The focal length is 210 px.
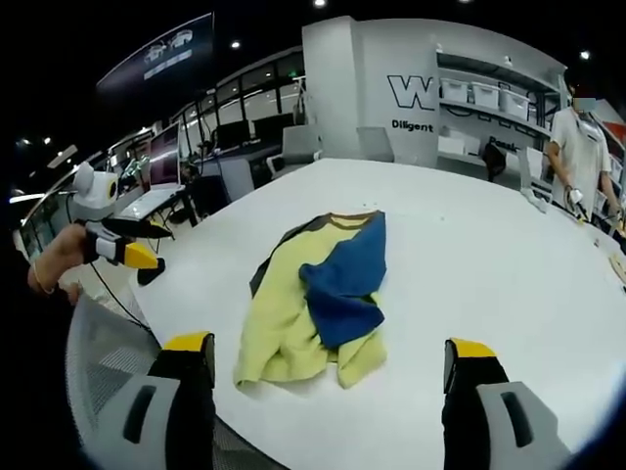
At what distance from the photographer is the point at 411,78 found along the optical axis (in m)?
1.743

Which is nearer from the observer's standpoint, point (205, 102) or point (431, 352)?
point (431, 352)

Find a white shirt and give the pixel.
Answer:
(578, 146)

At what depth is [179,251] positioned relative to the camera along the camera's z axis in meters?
0.481

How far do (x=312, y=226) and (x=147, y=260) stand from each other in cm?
37.4

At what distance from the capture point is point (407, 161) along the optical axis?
2354 mm

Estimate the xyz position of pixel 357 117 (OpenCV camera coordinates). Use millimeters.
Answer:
(391, -1531, 2119)

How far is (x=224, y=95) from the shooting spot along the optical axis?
10.895ft

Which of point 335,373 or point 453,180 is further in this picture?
point 453,180

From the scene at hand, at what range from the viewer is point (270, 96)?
3.031 m

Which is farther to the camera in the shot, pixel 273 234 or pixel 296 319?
pixel 273 234

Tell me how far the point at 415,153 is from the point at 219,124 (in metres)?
4.251

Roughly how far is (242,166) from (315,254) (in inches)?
81.10

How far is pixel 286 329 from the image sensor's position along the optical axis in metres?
0.269

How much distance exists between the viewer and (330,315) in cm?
27.2

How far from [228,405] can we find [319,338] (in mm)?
152

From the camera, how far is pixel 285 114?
9.351ft

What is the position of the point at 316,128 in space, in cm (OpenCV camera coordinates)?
(-10.4, -144.5, 226.6)
